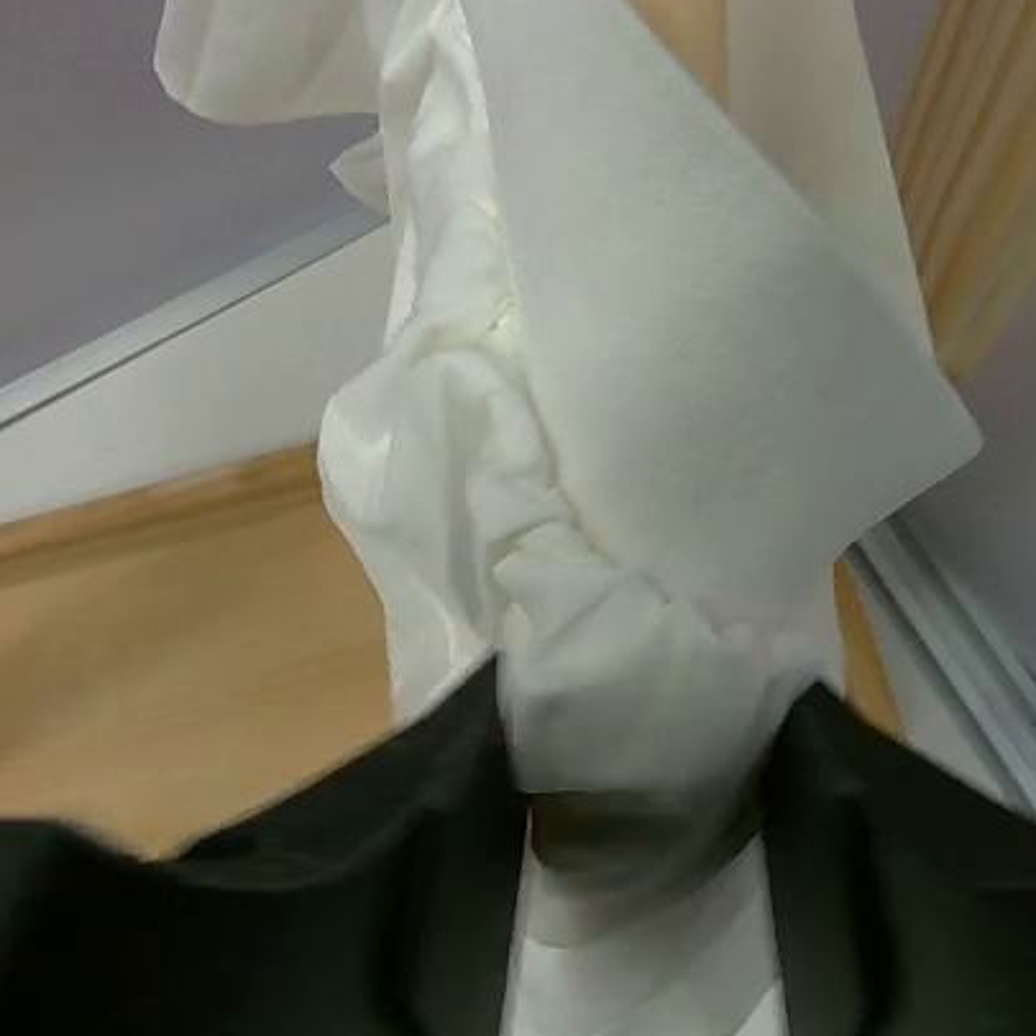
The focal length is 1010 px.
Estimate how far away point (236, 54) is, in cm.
20.9
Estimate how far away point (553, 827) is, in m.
0.125
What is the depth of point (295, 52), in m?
0.207
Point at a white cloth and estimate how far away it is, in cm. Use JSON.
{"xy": [653, 387], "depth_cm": 11.6}
